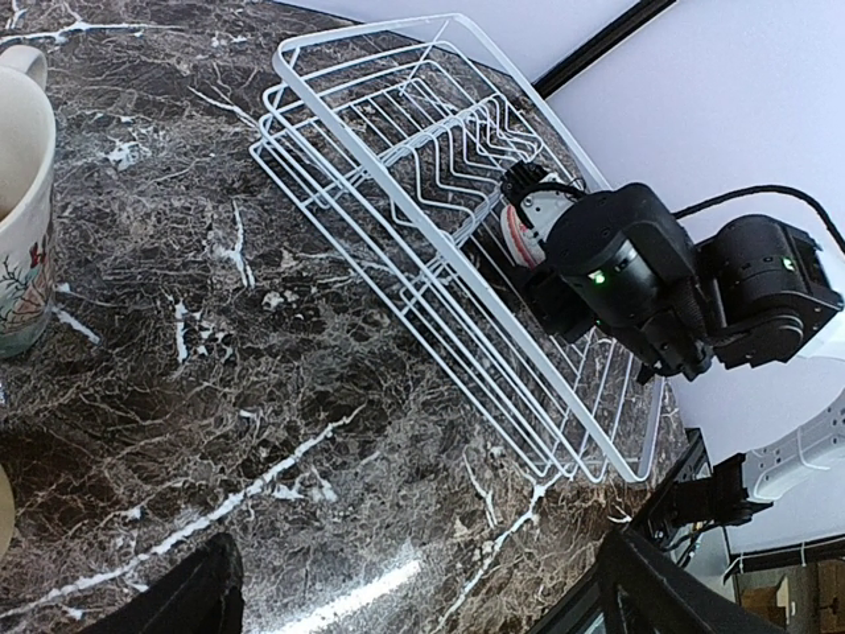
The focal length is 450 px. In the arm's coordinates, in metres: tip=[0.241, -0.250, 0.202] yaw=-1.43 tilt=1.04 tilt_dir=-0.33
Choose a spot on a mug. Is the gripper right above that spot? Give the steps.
Mug: pixel (28, 197)
Going straight down, the gripper lands at: (221, 531)
Gap right in the picture ≈ -0.118 m
Gap up in the picture ≈ 0.093 m
Picture right, in the arm's axes = (cos(yaw), sin(yaw)) = (cos(-1.43), sin(-1.43)) = (0.140, -0.990)
Picture up, in the arm's axes = (-sin(yaw), cos(yaw)) = (0.990, 0.140)
Move = gap right · picture right + gap up · picture up = -0.118 · (0.140, -0.990) + 0.093 · (0.990, 0.140) = (0.076, 0.130) m
Target = tip + move = (0.241, -0.250) + (0.076, 0.130) = (0.317, -0.120) m
Length of the move = √(0.076² + 0.130²) = 0.151 m
Lined up (within 0.02 m)? 0.151 ≥ 0.02, so no
